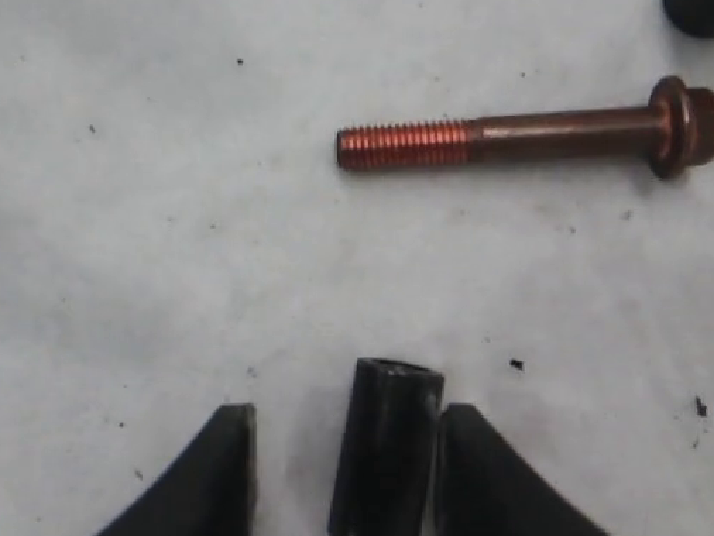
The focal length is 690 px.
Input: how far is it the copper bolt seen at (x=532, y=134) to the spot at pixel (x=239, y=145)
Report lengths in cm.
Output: 5.8 centimeters.
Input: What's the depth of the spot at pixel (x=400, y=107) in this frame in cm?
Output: 13.9 centimeters.
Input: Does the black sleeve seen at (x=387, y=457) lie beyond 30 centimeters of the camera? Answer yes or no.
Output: No.
